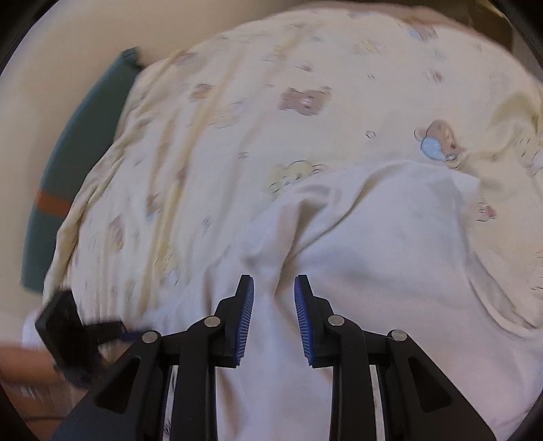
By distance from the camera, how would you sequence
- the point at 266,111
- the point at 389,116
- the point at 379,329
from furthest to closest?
the point at 266,111 → the point at 389,116 → the point at 379,329

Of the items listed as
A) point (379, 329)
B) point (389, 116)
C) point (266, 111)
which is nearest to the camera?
point (379, 329)

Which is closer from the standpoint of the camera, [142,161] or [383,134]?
[383,134]

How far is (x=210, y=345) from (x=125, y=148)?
0.510m

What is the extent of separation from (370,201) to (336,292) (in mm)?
90

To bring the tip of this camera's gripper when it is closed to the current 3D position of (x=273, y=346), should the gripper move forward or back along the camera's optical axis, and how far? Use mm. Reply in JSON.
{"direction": "forward", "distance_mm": 48}

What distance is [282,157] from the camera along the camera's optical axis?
0.788ft

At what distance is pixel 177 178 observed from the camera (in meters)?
0.299

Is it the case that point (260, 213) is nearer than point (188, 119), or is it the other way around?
point (260, 213)

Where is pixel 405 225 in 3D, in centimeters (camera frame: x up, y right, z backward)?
(0.0, 12.9, -16.1)

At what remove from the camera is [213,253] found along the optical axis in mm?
241

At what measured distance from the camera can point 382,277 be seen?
15.9cm

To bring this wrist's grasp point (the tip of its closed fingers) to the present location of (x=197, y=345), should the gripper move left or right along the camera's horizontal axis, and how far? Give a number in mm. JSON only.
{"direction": "left", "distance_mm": 26}

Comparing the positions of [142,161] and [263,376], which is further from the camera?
[142,161]

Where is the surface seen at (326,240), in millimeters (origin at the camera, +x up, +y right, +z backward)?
(-13, 56, -184)

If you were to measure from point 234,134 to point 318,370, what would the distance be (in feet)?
1.009

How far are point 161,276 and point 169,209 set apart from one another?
10.2 centimetres

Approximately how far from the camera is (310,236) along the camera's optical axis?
0.190 metres

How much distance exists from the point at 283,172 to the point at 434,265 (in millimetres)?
191

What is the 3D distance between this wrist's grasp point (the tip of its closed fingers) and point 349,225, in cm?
9.8

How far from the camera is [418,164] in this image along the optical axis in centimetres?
16.7

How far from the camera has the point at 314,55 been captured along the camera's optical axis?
0.877ft

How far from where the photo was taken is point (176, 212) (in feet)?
0.932

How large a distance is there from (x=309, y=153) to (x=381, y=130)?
9.4cm

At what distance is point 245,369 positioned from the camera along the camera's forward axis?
0.603ft

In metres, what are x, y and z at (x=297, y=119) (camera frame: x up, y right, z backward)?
(0.139, 0.042, -0.245)

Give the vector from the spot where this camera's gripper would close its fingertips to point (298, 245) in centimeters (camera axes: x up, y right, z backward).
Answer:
(1.8, 3.0, -6.3)
